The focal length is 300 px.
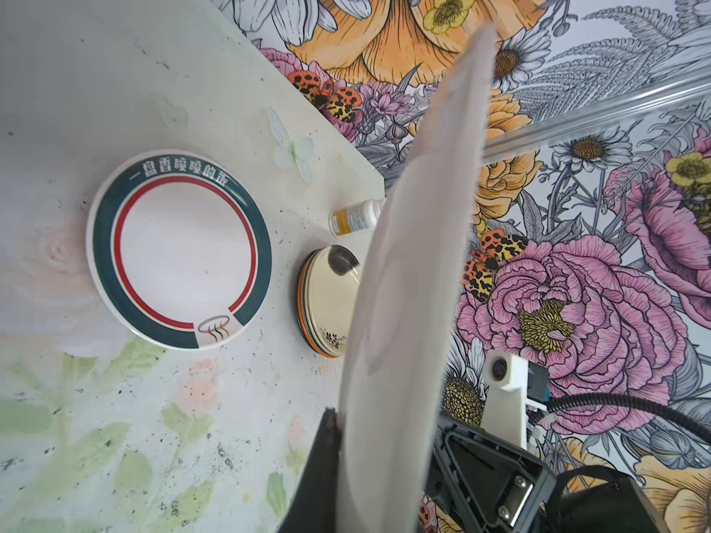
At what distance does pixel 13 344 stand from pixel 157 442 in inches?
4.94

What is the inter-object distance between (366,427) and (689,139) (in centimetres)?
77.8

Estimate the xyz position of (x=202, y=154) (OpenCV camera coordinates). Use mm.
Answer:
(-170, -116, 325)

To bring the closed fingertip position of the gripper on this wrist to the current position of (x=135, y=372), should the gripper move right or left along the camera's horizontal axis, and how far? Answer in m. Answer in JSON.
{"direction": "left", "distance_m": 0.180}

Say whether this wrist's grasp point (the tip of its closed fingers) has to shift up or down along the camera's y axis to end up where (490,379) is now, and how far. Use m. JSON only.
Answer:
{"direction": "down", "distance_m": 0.051}

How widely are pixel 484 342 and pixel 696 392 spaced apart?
30.8cm

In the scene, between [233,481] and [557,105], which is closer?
[233,481]

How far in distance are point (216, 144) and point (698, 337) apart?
29.98 inches

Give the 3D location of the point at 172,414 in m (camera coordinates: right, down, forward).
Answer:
(-0.164, 0.123, 0.268)

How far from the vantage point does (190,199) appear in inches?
11.92

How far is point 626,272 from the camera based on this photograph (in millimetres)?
545

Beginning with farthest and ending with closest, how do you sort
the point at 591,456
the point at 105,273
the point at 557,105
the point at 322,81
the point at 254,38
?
the point at 557,105
the point at 591,456
the point at 322,81
the point at 254,38
the point at 105,273

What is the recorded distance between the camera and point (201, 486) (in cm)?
28.2

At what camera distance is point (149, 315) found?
0.252 m

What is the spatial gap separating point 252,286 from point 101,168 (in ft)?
0.554

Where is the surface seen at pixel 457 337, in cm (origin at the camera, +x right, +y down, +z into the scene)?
(22.8, 14.6, 67.8)

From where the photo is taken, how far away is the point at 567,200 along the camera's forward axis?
60.7cm

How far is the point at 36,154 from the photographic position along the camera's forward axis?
0.208m

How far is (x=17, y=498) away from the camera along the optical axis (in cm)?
18.6

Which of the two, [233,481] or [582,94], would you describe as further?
[582,94]

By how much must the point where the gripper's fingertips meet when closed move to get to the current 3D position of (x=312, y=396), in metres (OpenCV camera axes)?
(-0.059, 0.123, 0.331)

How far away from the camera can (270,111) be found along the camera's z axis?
0.428m

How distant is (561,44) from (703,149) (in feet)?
1.032

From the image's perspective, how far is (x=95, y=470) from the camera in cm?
21.9

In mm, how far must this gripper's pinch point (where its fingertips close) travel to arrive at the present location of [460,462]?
157

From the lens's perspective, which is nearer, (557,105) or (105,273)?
(105,273)

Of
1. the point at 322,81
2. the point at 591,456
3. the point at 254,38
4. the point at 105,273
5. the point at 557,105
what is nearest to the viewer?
the point at 105,273
